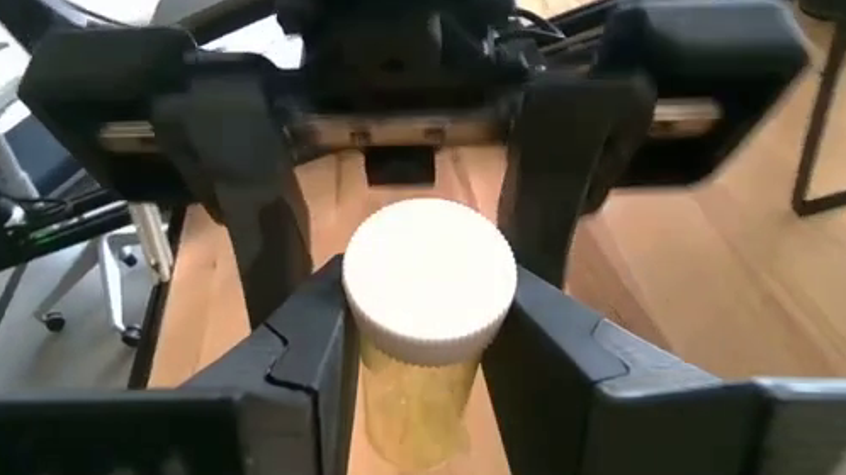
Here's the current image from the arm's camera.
the yellow medicine bottle at (428, 257) grasp width - 2.1 cm
